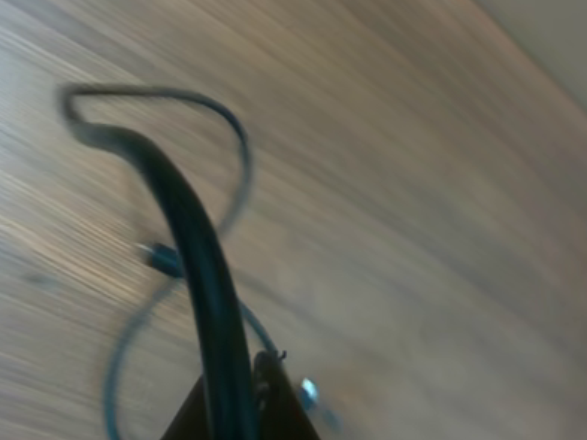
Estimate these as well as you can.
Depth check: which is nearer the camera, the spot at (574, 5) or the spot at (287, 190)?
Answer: The spot at (287, 190), it seems.
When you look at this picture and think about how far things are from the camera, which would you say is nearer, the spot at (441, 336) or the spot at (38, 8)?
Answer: The spot at (38, 8) is nearer.
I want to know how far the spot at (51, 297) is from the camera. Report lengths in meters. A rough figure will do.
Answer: About 0.29 metres.
